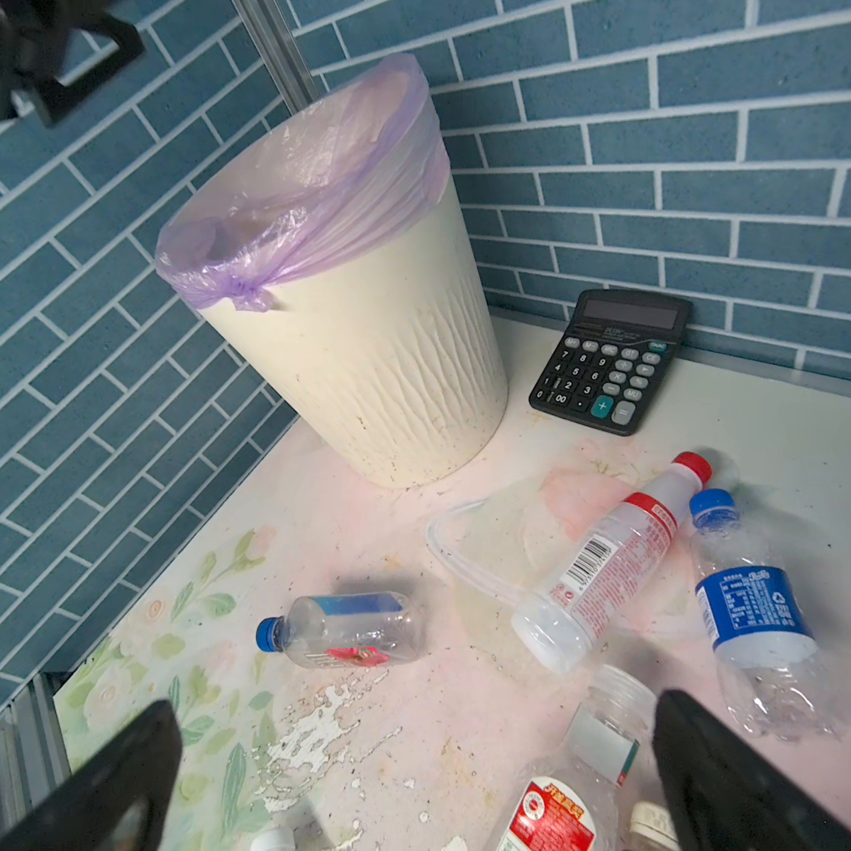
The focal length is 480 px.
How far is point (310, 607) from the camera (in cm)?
44.5
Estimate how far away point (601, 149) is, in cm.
43.2
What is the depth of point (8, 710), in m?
0.613
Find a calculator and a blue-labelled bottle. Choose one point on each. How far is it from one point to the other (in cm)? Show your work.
Calculator: pixel (605, 370), depth ~ 50.2 cm
Blue-labelled bottle: pixel (775, 678), depth ~ 27.9 cm
Difference in the image plane ~ 20.0 cm
Depth difference = 50.2 - 27.9 = 22.3 cm
Total distance = sqrt(difference in the image plane**2 + depth difference**2) = sqrt(20.0**2 + 22.3**2) = 30.0 cm
